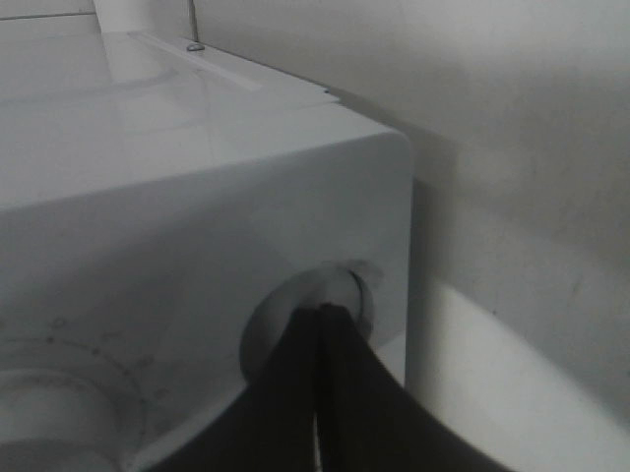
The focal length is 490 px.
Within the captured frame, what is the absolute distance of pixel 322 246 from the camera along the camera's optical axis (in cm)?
10.7

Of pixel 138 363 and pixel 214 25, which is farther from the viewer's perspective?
pixel 214 25

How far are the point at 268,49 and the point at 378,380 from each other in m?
0.170

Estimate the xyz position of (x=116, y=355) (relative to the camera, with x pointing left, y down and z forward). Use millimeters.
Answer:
(38, 26, 94)

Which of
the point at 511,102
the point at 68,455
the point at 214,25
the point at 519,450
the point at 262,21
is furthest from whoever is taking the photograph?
the point at 214,25

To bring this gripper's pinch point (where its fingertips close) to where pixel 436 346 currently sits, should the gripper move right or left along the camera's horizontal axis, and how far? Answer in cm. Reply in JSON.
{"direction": "right", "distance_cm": 3.6}

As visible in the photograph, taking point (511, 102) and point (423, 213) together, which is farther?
point (423, 213)

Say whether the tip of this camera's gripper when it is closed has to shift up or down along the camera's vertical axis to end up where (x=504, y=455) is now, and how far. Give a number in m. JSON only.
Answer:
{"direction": "down", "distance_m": 0.032}

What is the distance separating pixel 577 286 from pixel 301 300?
5.6 centimetres

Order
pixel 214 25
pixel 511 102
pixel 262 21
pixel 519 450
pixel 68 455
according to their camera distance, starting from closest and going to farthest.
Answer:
1. pixel 68 455
2. pixel 511 102
3. pixel 519 450
4. pixel 262 21
5. pixel 214 25

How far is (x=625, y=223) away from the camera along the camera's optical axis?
8.6 centimetres

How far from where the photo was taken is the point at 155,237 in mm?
89

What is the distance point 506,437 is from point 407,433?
0.251 ft

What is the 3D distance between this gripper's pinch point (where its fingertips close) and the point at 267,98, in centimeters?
6.7

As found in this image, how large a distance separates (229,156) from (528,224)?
6.5 cm

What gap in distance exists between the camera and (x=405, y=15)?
0.128 m

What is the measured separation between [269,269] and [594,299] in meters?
0.064

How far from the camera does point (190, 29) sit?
31.6cm

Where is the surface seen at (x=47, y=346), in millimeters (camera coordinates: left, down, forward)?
(47, 23, 87)

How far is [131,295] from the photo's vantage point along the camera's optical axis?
0.091 m

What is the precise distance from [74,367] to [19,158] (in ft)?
0.135

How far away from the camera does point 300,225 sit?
10.3 cm

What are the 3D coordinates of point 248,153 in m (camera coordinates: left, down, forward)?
(0.013, -0.012, 0.096)

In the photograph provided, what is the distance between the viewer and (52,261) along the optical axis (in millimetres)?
83

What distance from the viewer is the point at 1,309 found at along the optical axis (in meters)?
0.082

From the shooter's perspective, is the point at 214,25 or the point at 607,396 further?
the point at 214,25

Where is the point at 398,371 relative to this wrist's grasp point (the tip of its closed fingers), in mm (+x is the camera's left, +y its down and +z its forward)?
(-23, 11, 15)
